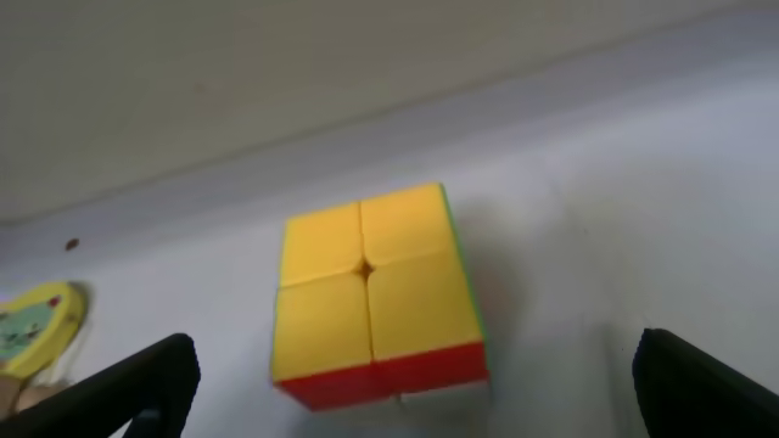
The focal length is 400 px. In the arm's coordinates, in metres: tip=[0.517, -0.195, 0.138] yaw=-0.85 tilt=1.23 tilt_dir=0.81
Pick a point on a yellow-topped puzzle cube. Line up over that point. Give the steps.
Yellow-topped puzzle cube: pixel (375, 296)
Spot straight below the gripper: (389, 346)
Error right in the image ~ -0.004 m
Error up in the image ~ 0.015 m
Image right, in the arm's axes = (cos(yaw), sin(yaw)) = (cos(-0.85), sin(-0.85)) = (0.660, -0.751)
Image up, in the arm's axes = (-sin(yaw), cos(yaw)) = (0.751, 0.660)
Move = error right * image right + error up * image up = -0.004 * (0.660, -0.751) + 0.015 * (0.751, 0.660) = (0.009, 0.013) m
Goal = tip + move = (0.517, -0.195) + (0.009, 0.013) = (0.526, -0.182) m
Distance to move = sqrt(0.009**2 + 0.013**2) = 0.016 m
Lined up already (within 0.02 m)? 0.016 < 0.02, so yes
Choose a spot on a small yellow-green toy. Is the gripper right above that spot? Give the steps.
Small yellow-green toy: pixel (37, 327)
Spot straight below the gripper: (389, 346)
Error right in the image ~ -0.173 m
Error up in the image ~ 0.036 m
Image right, in the arm's axes = (cos(yaw), sin(yaw)) = (cos(-0.85), sin(-0.85)) = (0.660, -0.751)
Image up, in the arm's axes = (-sin(yaw), cos(yaw)) = (0.751, 0.660)
Move = error right * image right + error up * image up = -0.173 * (0.660, -0.751) + 0.036 * (0.751, 0.660) = (-0.087, 0.154) m
Goal = tip + move = (0.517, -0.195) + (-0.087, 0.154) = (0.430, -0.041) m
Distance to move = sqrt((-0.087)**2 + 0.154**2) = 0.177 m
Lined up (within 0.02 m)? 0.177 >= 0.02, so no
